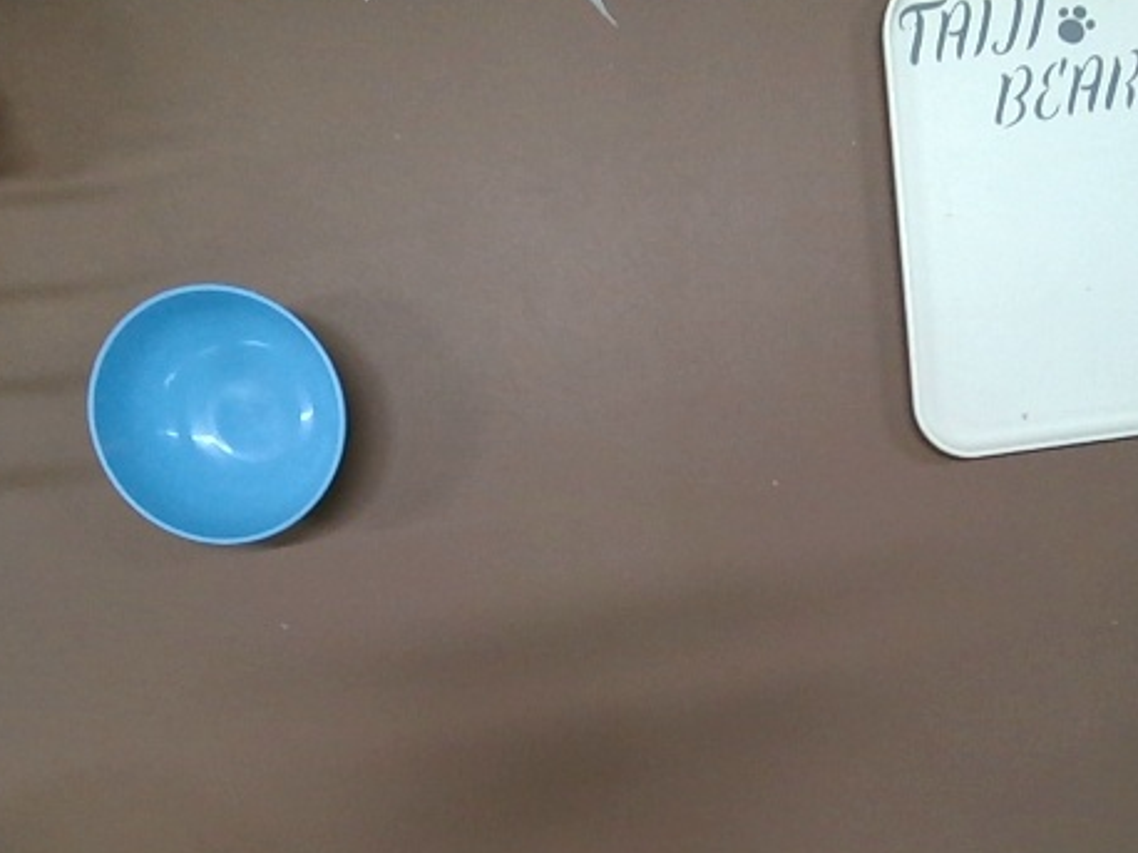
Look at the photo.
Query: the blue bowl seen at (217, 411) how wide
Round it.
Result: 5 inches, roughly.
